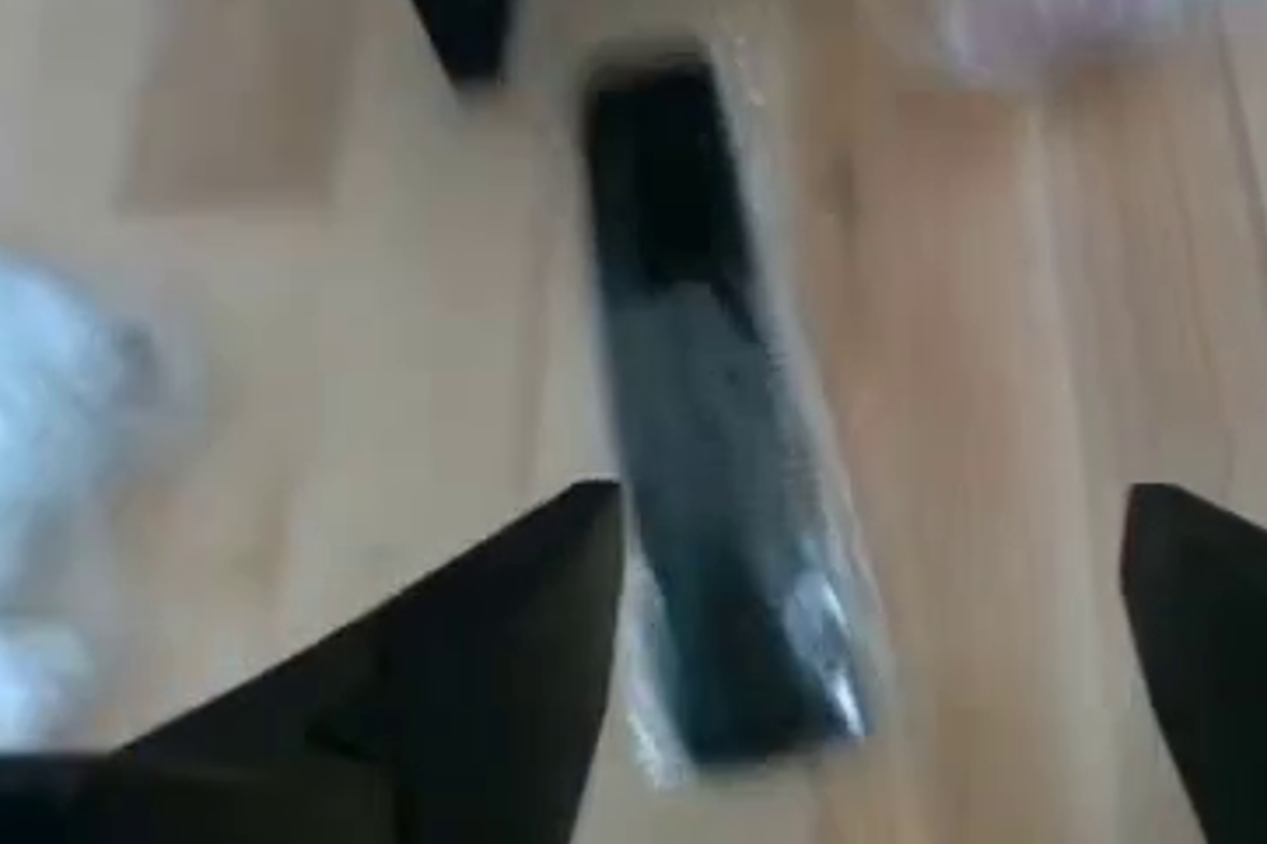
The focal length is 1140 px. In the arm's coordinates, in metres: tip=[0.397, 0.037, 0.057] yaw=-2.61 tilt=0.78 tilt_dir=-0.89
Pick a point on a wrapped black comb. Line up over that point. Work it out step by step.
Wrapped black comb: pixel (715, 450)
Spot straight below the gripper: (904, 637)
Offset right in the image ~ -0.029 m
Offset up in the image ~ 0.030 m
Image right, in the arm's axes = (cos(yaw), sin(yaw)) = (cos(-2.61), sin(-2.61)) = (-0.862, -0.507)
Image up, in the arm's axes = (-sin(yaw), cos(yaw)) = (0.507, -0.862)
Move = offset right * image right + offset up * image up = -0.029 * (-0.862, -0.507) + 0.030 * (0.507, -0.862) = (0.040, -0.011) m
Goal = tip + move = (0.397, 0.037) + (0.040, -0.011) = (0.437, 0.026) m
Distance to move = sqrt(0.040**2 + (-0.011)**2) = 0.041 m
Lined up already (within 0.02 m)? 0.041 >= 0.02, so no
